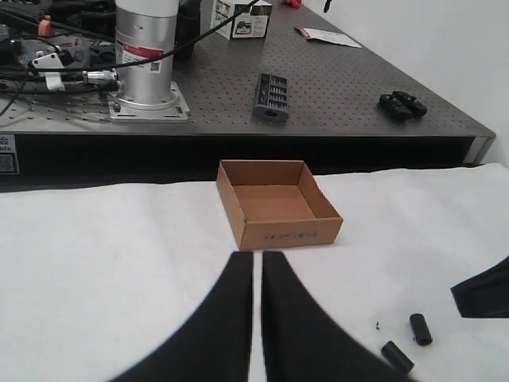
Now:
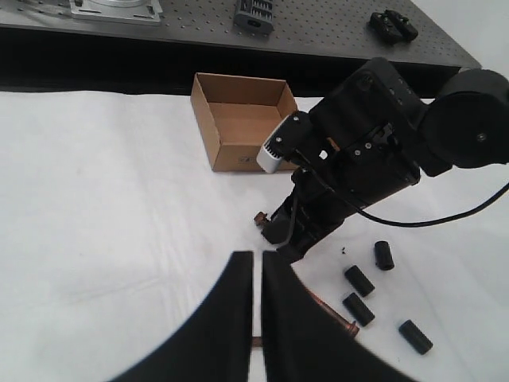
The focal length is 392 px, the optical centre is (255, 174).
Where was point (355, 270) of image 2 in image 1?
[391, 346]
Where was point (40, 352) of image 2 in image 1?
out of view
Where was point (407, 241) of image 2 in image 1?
[444, 313]
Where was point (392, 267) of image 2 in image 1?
[430, 341]
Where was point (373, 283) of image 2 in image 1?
[412, 360]
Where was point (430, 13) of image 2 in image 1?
[437, 90]
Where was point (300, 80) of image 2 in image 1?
[317, 160]
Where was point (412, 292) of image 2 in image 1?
[455, 368]
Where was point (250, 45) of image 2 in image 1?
[269, 132]
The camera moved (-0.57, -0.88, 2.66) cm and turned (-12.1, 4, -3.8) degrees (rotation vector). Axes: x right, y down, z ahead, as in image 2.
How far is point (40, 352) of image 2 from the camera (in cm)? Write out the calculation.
Same point in image 1: out of view, so can't triangulate
Depth by eye: about 32.6 cm
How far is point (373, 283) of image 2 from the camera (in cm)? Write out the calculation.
Same point in image 1: (412, 360)
Lens distortion: small
With the camera's turn undone = (412, 360) rotated by (12.1, -4, 3.8) degrees = (362, 272)
Disparity in x = 362 - 373 = -11 px
Pixels from centre = 362 - 255 = 107 px
Depth = (focal length * move right - pixels from centre * move ahead) / disparity = (392 * (-0.57) - 107 * 2.66) / (-11) = (-223.44 - 284.62) / (-11) = -508.06 / (-11) = 46.2 cm
